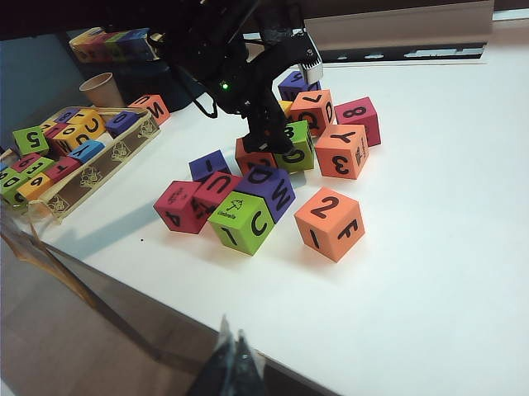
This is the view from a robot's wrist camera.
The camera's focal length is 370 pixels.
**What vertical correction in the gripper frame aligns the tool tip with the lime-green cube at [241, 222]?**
164 millimeters down

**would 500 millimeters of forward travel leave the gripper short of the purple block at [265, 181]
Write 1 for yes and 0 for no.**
0

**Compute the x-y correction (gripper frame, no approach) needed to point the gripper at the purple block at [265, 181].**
3 millimeters left and 144 millimeters down

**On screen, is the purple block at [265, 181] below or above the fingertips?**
above

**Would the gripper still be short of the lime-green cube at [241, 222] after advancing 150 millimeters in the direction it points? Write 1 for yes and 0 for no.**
1

